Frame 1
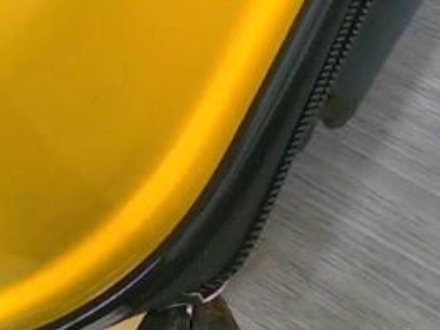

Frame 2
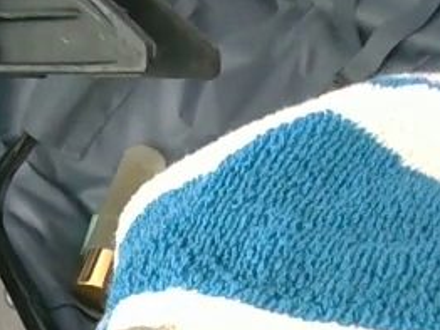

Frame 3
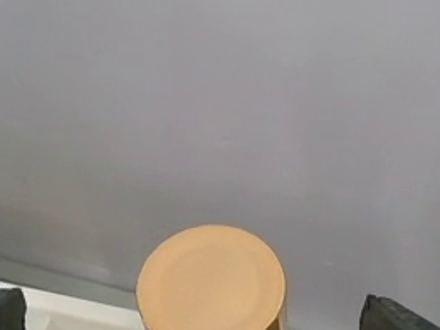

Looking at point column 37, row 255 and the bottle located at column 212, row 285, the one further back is point column 37, row 255.
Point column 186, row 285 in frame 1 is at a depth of 4.9 inches.
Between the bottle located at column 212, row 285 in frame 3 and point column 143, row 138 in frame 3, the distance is 10.6 inches.
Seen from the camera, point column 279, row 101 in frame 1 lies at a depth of 4.5 inches.
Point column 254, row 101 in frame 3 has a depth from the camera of 14.9 inches.
